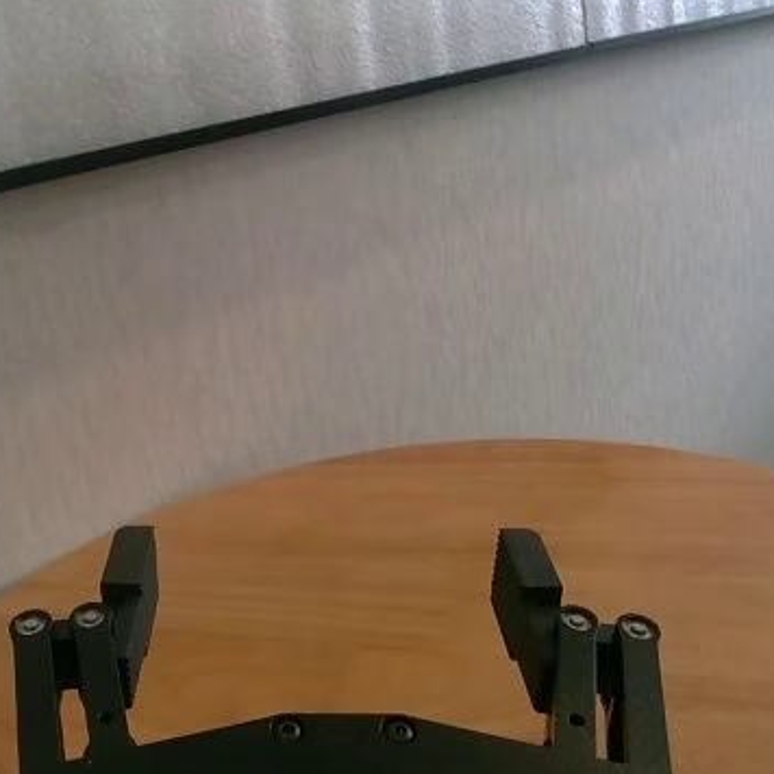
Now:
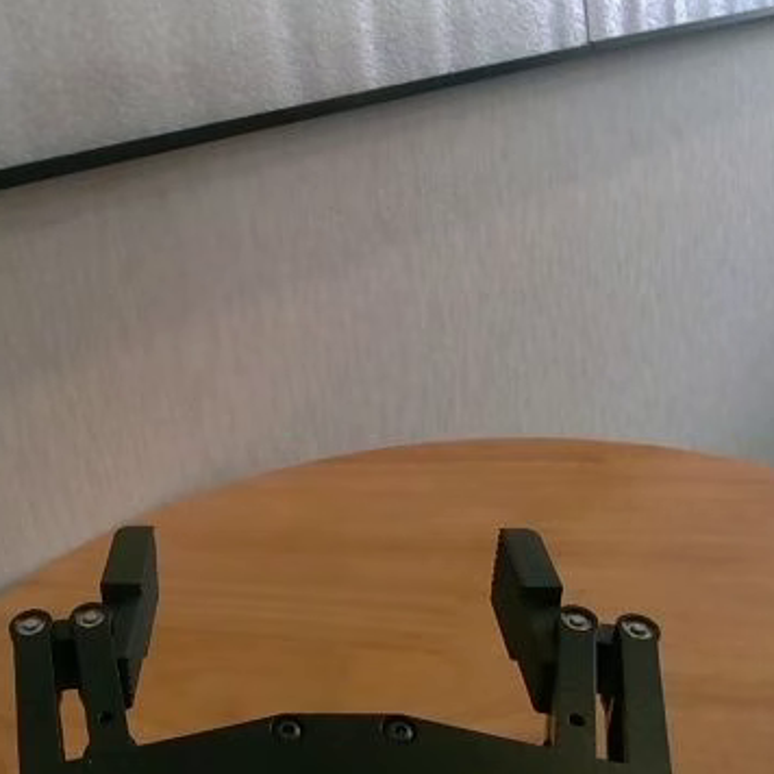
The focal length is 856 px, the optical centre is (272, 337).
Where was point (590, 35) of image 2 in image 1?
[588, 36]
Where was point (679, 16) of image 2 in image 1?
[677, 16]
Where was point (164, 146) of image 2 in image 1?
[162, 148]
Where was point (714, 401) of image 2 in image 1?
[713, 400]
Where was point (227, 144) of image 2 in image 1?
[225, 146]
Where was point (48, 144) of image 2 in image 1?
[46, 146]
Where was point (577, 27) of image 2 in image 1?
[575, 27]
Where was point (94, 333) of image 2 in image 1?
[93, 335]
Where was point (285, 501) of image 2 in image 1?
[284, 502]
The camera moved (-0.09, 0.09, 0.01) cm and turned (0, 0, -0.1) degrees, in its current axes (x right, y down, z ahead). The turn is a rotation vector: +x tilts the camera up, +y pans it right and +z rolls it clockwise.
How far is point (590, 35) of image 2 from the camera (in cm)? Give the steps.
Match in image 1: (588, 36)
Lens distortion: small
With the camera's turn undone = (588, 36) rotated by (0, 0, 0.1) degrees = (589, 37)
Shift in y = 37 - 35 = 2 px, too small to triangulate
Depth: about 84.1 cm
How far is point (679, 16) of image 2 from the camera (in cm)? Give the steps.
Match in image 1: (677, 16)
Lens distortion: small
With the camera's turn undone = (677, 16) rotated by (0, 0, 0.1) degrees = (678, 17)
Shift in x = 678 - 679 = -1 px, too small to triangulate
Depth: about 94.5 cm
